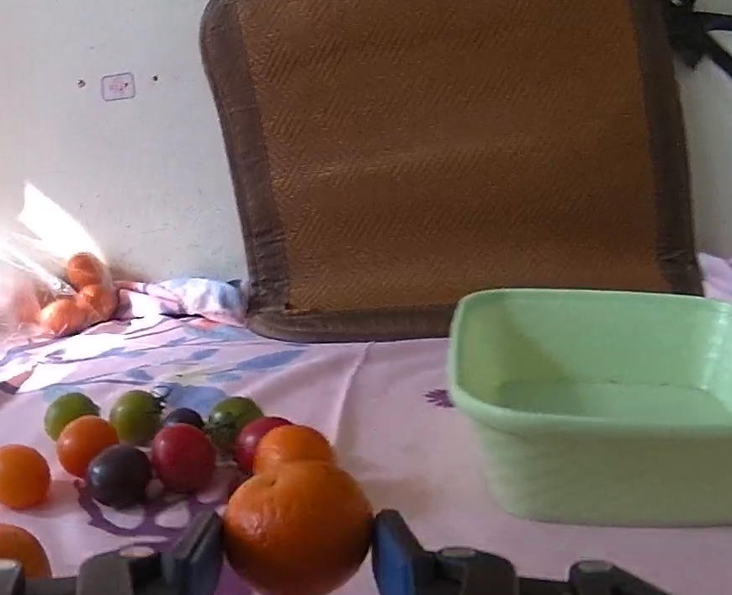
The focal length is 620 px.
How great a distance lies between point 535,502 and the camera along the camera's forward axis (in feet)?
0.728

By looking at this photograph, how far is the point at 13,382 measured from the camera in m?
0.370

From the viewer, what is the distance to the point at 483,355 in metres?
0.328

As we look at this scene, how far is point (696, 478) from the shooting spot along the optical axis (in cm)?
19.8

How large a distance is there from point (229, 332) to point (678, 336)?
328mm

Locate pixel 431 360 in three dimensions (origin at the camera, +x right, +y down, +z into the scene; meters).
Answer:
(0.042, 0.039, 0.397)

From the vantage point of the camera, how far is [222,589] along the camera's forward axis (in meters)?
0.197

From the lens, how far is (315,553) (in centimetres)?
11.9

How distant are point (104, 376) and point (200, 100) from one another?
264mm

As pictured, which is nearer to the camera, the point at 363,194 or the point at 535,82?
the point at 535,82

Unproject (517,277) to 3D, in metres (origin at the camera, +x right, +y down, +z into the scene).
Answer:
(0.124, -0.018, 0.506)

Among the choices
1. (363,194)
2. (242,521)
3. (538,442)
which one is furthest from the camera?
(363,194)

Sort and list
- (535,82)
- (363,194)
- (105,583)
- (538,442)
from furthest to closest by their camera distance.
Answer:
(363,194), (535,82), (538,442), (105,583)

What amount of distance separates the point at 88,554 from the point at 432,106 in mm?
407

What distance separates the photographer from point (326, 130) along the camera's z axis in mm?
506

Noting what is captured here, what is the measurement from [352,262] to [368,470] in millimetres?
277

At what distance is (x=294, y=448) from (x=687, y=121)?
451 millimetres

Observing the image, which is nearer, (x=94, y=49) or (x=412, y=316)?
(x=412, y=316)

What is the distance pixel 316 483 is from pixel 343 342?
0.332m

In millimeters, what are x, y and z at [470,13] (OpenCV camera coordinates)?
(87, -227, 462)

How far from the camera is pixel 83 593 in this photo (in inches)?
2.80

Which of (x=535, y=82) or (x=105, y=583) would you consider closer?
(x=105, y=583)

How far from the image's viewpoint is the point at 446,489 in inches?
9.96
